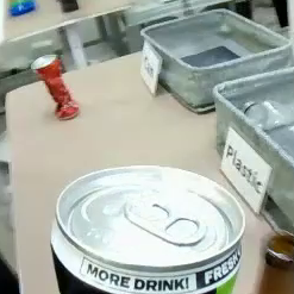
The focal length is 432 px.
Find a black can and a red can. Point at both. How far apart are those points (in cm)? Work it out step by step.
Black can: at (145, 277), depth ≈ 10.6 cm
Red can: at (59, 86), depth ≈ 81.3 cm
Gap across the image ≈ 23.5 cm
Depth gap = 81.3 - 10.6 = 70.7 cm
Straight-line distance = sqrt(gap across the image^2 + depth gap^2) = sqrt(23.5^2 + 70.7^2) = 74.5 cm
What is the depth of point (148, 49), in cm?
87.2
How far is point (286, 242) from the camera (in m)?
0.27
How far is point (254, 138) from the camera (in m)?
0.53
